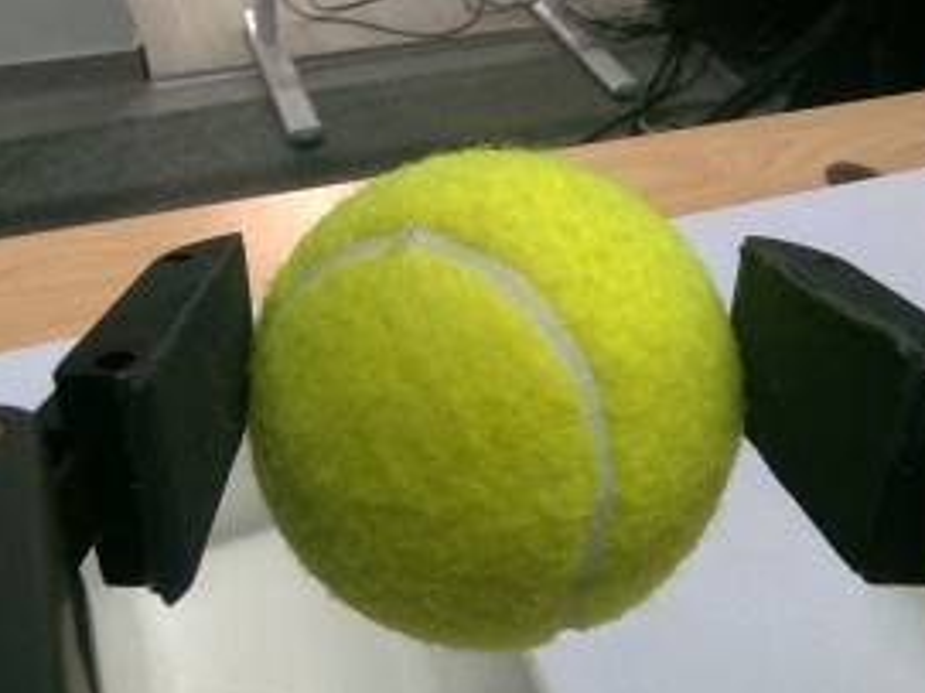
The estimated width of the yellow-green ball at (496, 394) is 6.5 cm.
